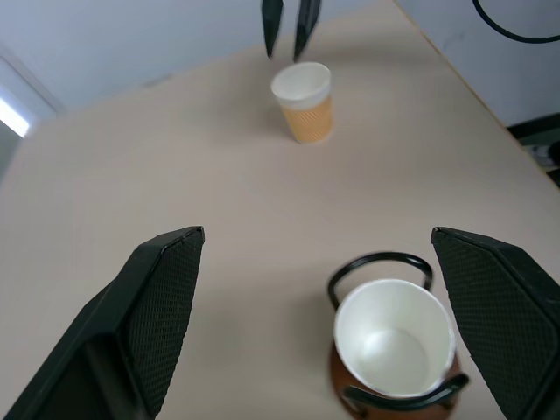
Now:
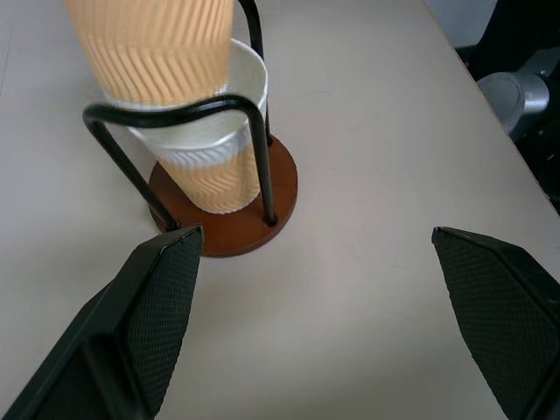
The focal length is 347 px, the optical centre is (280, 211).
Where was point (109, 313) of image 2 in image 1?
on the gripper
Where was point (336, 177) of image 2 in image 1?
hidden
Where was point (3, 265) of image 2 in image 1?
out of view
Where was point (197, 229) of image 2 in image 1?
on the gripper
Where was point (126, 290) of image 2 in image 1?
on the gripper
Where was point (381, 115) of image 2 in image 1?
hidden
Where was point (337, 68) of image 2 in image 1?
hidden
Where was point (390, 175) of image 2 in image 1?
hidden
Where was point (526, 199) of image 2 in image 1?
out of view
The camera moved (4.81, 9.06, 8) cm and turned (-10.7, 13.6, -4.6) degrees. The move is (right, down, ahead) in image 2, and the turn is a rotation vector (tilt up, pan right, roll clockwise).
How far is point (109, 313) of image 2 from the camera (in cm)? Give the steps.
In image 1: it moves with the camera, so can't triangulate
Depth ≈ 6.1 cm
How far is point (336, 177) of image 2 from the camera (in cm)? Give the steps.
In image 1: hidden, so can't triangulate
Depth ≈ 23.8 cm
